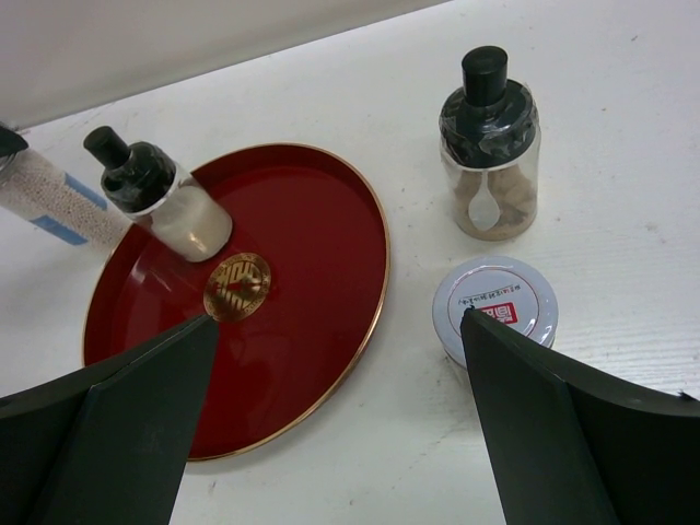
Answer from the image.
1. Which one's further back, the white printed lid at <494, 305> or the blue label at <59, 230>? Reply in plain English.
Comparing how far the white printed lid at <494, 305> and the blue label at <59, 230> are from the camera, the farther is the blue label.
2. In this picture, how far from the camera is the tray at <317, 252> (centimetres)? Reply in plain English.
The camera is separated from the tray at <317, 252> by 38.3 centimetres.
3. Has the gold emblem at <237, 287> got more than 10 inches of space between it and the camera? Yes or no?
Yes.
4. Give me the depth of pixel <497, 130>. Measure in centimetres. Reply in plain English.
Along the camera's viewing axis, pixel <497, 130> is 25.0 centimetres out.
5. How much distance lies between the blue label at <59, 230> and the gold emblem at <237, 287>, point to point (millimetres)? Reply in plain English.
Taking depth into account, the blue label at <59, 230> and the gold emblem at <237, 287> are 191 millimetres apart.
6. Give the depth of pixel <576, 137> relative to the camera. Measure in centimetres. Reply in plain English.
In camera coordinates, pixel <576, 137> has a depth of 35.8 centimetres.
